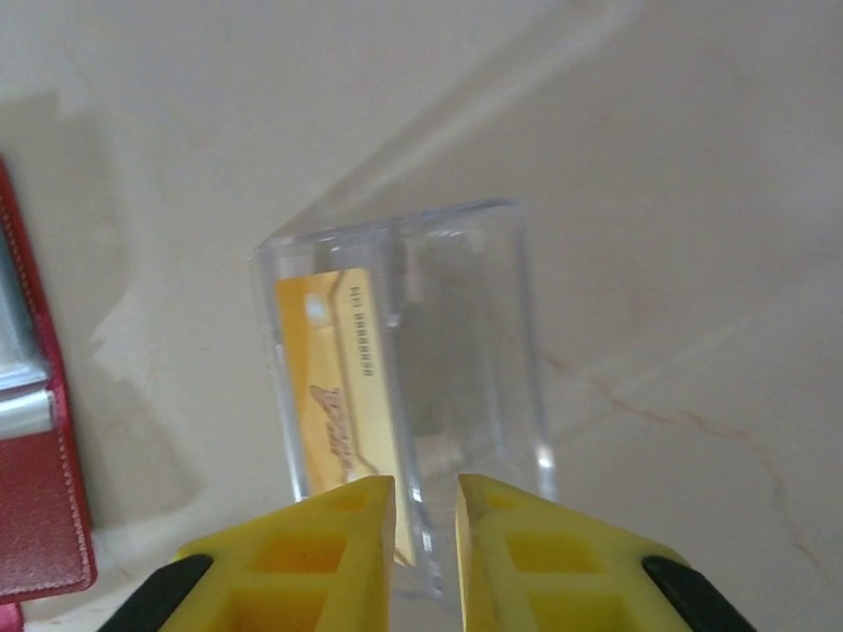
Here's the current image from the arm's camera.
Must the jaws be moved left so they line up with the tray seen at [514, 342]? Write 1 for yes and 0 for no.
0

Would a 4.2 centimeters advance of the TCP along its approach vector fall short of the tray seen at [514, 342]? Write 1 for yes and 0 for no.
1

